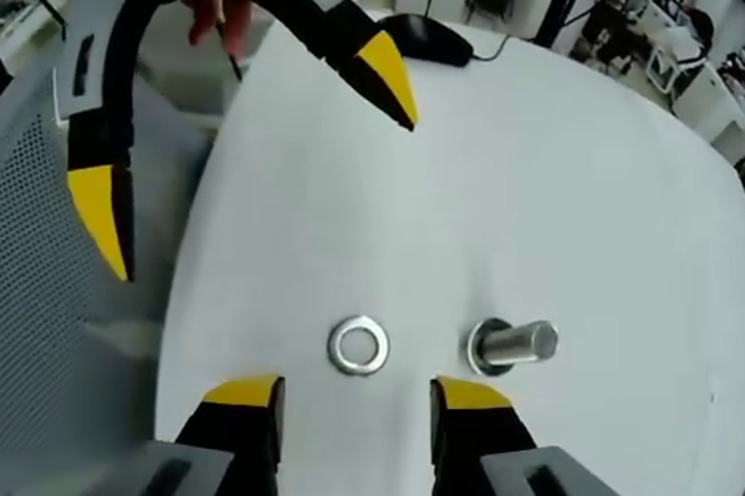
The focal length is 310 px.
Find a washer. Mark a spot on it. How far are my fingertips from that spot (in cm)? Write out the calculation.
Where the fingertips would meet: pixel (352, 388), depth: about 12.5 cm
Washer: pixel (359, 323), depth: about 18.1 cm
Ahead = object depth - fingertip depth = 18.1 - 12.5 = 5.6 cm
Right of the fingertips: about 0.6 cm
Down from the fingertips: about -1.6 cm
Straight-line distance = sqrt(ahead^2 + right^2 + down^2) = sqrt(5.6^2 + 0.6^2 + (-1.6)^2) = 5.9 cm
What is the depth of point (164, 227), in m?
0.199
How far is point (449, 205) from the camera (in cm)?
21.2
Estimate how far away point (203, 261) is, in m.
0.198
